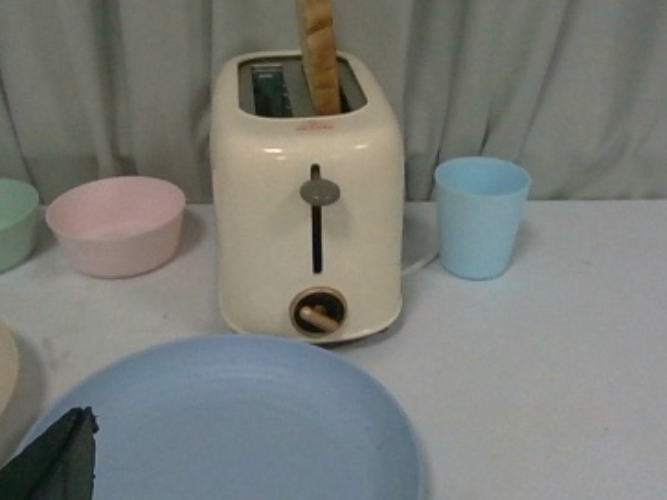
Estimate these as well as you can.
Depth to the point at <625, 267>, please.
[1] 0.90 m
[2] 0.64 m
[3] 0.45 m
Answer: 2
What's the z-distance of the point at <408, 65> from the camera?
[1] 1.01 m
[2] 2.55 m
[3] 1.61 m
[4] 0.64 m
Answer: 4
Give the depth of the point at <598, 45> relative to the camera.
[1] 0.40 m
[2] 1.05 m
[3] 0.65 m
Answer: 3
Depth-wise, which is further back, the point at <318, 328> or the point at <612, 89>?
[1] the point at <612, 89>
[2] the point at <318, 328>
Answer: 1
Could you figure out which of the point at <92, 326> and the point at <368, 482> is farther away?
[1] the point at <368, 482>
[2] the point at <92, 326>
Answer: 2
